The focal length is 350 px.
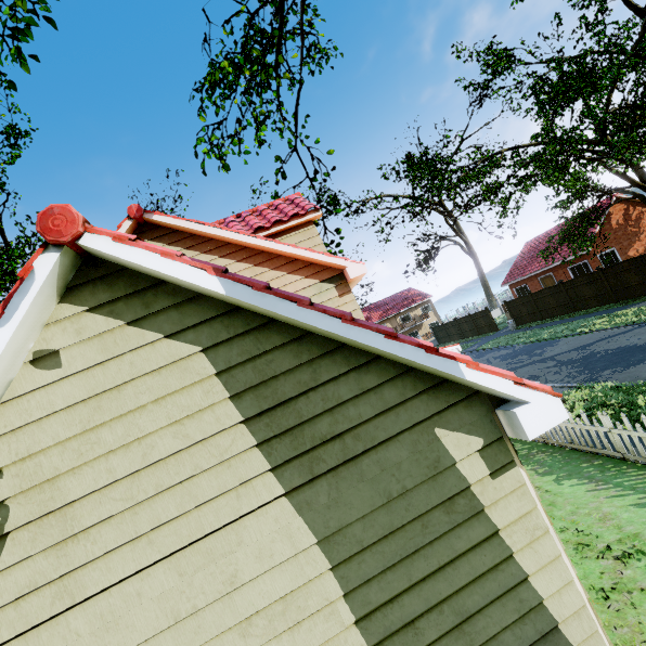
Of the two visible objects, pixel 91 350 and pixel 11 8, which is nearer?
pixel 91 350

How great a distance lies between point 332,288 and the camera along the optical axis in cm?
877

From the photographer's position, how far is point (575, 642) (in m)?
3.26

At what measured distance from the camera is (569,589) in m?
3.35

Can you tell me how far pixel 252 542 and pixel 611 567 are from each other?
18.5ft

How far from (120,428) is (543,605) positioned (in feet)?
14.0

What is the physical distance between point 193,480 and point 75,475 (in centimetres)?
97

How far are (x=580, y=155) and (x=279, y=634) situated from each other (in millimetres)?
17210

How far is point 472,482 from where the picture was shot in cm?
337

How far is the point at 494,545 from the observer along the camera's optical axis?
3308 millimetres

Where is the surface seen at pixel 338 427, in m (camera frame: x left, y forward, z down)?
(-0.14, 3.28, 0.99)

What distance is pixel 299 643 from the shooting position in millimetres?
2885

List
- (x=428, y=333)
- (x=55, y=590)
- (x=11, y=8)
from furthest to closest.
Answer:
(x=428, y=333) > (x=11, y=8) > (x=55, y=590)

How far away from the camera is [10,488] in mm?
2758

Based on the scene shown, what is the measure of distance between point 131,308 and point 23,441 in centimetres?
140

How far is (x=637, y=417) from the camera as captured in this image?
29.2 feet

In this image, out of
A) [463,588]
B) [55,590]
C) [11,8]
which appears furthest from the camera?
[11,8]

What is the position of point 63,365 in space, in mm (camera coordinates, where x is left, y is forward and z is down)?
(2281, 2986, 375)

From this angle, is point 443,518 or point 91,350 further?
point 443,518

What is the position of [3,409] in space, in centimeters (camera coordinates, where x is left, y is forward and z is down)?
(270, 286, 73)

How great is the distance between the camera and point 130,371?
10.1 ft

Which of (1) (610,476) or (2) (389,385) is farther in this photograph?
(1) (610,476)

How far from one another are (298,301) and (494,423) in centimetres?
234
